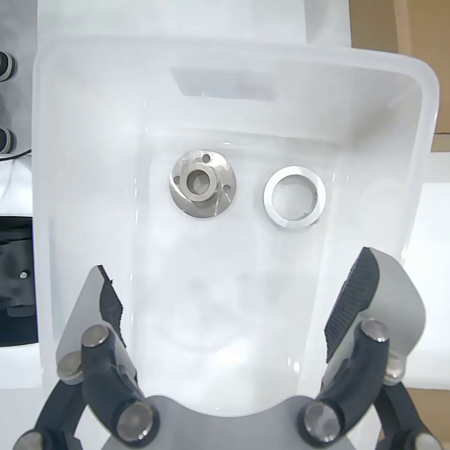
If the finned metal hub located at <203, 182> and the small silver bolt located at <28, 448> traded places, would the finned metal hub end up to the right or left of the small silver bolt located at <28, 448>?

left

Would pushing the small silver bolt located at <28, 448> to the right, as seen from the camera, move it toward the finned metal hub?

yes

Is it correct to say that the finned metal hub sits nearer to the camera than the small silver bolt located at <28, 448>?

no

Turn the image a quarter turn counterclockwise. Which of the finned metal hub or the small silver bolt located at <28, 448> would then be further left?

the finned metal hub

